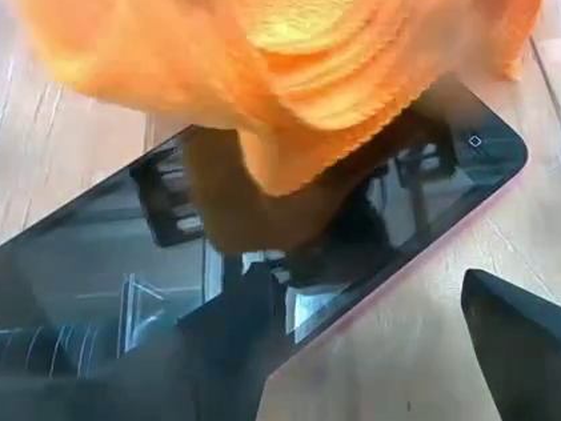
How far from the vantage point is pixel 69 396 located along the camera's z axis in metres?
0.04

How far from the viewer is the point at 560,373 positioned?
0.06m

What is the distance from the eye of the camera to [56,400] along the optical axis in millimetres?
37

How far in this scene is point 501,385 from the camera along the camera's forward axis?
0.08 metres

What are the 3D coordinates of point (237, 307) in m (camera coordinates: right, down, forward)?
(-0.008, 0.018, 0.083)

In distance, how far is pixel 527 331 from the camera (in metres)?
0.07

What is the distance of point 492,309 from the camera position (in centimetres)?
8.6

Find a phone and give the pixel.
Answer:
(239,260)

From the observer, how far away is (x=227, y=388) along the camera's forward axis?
0.07m

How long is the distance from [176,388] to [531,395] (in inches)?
2.43

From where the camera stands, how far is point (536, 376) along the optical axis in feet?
0.23

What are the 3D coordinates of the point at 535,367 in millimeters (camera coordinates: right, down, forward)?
(45, 28, 71)
